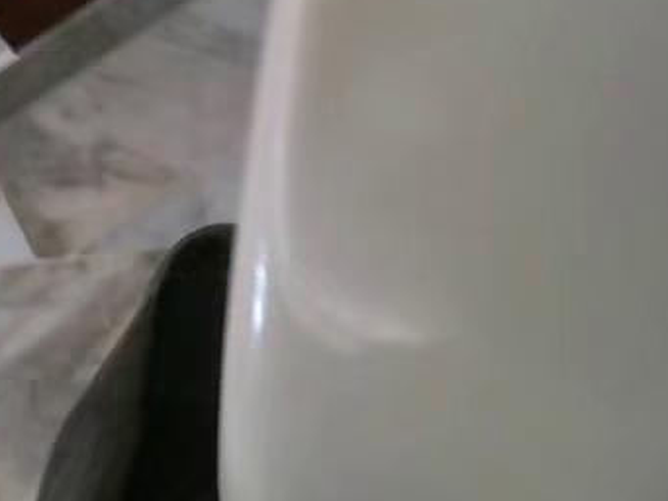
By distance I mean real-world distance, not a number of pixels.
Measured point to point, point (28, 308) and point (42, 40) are 15.4 in apart.
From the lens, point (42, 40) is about 42.7 in away.
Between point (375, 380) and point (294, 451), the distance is 0.4 in.
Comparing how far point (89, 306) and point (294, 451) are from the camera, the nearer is point (294, 451).
